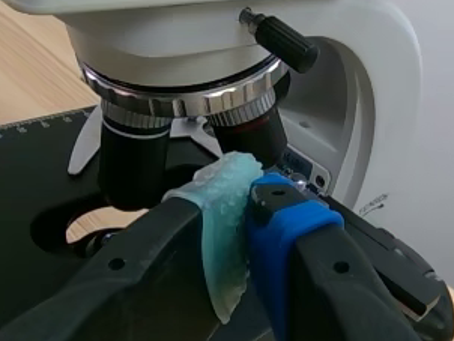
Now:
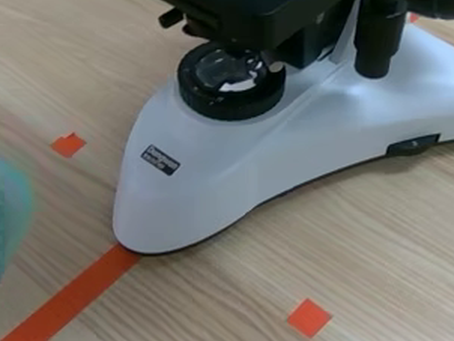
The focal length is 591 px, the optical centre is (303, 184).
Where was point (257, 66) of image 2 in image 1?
out of view
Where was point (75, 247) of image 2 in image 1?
out of view
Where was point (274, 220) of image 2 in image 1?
out of view
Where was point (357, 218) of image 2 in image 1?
out of view
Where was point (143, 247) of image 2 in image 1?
out of view
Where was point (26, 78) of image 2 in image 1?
out of view
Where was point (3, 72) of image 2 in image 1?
out of view
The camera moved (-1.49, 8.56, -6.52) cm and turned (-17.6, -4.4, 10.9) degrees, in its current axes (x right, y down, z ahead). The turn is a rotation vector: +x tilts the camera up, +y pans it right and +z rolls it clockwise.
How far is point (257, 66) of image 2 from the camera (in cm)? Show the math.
In image 1: out of view, so can't triangulate
Depth by eye ~ 34.9 cm
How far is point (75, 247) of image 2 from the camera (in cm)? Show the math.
In image 1: out of view, so can't triangulate
Depth by eye ~ 36.6 cm
